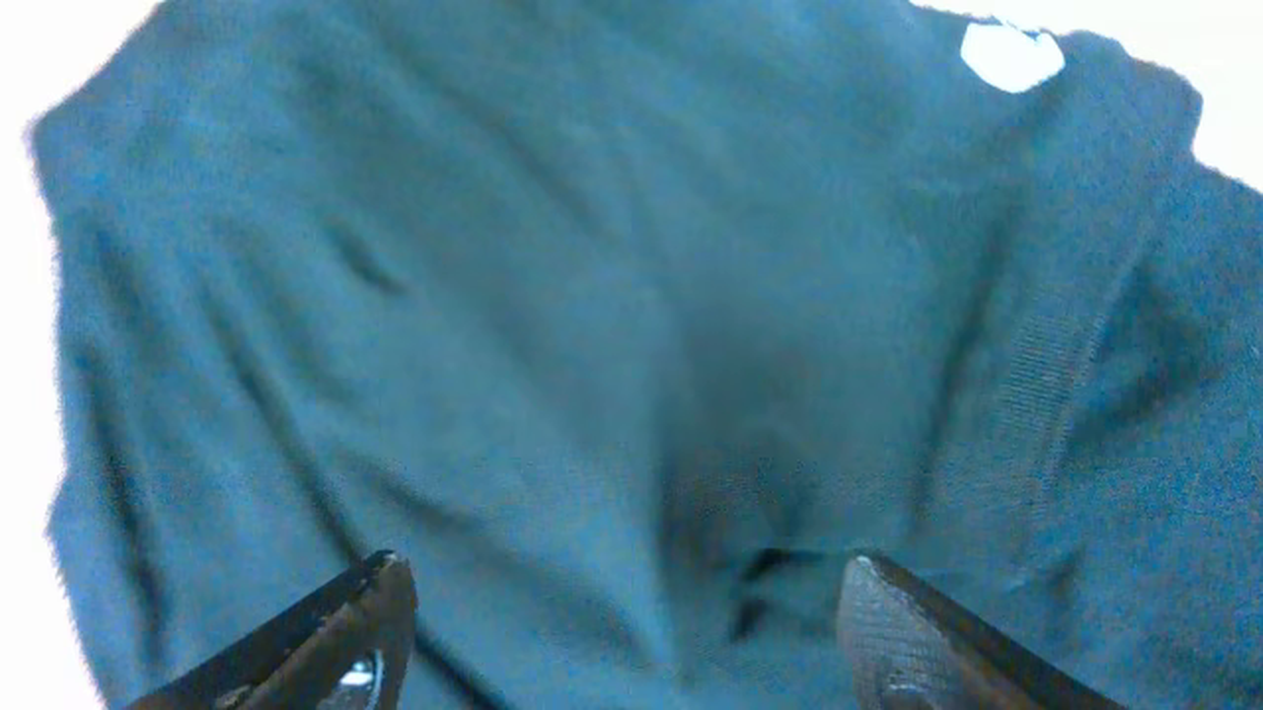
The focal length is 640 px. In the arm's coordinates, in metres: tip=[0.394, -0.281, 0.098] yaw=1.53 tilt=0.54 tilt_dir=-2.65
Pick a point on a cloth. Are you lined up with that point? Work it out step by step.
Cloth: at (620, 302)
Going straight down, the gripper lands at: (722, 483)
Offset right in the image: about -0.032 m
Offset up in the image: about 0.053 m
Image right, in the arm's axes = (cos(yaw), sin(yaw)) = (cos(1.53), sin(1.53)) = (0.041, 0.999)
Image up, in the arm's axes = (-sin(yaw), cos(yaw)) = (-0.999, 0.041)
Move = offset right * image right + offset up * image up = -0.032 * (0.041, 0.999) + 0.053 * (-0.999, 0.041) = (-0.054, -0.030) m
Goal = tip + move = (0.394, -0.281) + (-0.054, -0.030) = (0.340, -0.311) m
Length of the move = sqrt((-0.054)^2 + (-0.030)^2) = 0.062 m
Lined up (within 0.02 m)? 0.062 >= 0.02, so no
